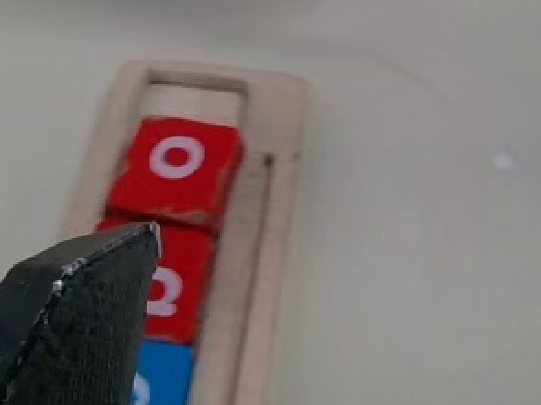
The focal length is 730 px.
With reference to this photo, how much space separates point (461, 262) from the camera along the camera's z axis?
192mm

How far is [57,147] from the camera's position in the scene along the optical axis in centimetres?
21.6

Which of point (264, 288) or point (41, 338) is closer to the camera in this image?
point (41, 338)

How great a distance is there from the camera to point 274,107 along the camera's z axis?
21.3cm

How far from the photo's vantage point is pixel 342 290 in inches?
7.41

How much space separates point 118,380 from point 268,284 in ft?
0.328

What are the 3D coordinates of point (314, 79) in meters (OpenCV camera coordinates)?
(0.014, -0.038, 0.222)

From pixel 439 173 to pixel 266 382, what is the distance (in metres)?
0.078

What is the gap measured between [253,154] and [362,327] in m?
0.058

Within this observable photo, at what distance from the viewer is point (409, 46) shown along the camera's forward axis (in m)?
0.229

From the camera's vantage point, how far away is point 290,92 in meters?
0.216

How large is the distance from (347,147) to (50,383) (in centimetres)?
14.9

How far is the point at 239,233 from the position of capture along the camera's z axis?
0.194 m

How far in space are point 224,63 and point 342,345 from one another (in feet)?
0.319

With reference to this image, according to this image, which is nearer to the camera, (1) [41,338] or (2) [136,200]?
(1) [41,338]

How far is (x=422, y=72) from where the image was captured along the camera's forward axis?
224 mm

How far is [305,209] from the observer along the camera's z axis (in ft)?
0.657

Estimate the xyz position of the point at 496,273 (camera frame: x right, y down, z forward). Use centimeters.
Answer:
(6.1, 1.9, 19.0)

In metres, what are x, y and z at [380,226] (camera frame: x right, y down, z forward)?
(0.030, 0.007, 0.197)

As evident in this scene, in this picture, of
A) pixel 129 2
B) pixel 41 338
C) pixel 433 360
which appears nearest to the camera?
pixel 41 338

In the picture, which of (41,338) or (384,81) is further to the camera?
(384,81)

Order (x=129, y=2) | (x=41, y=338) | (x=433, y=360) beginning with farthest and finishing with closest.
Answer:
(x=129, y=2) → (x=433, y=360) → (x=41, y=338)

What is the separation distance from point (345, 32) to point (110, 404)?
0.171 m
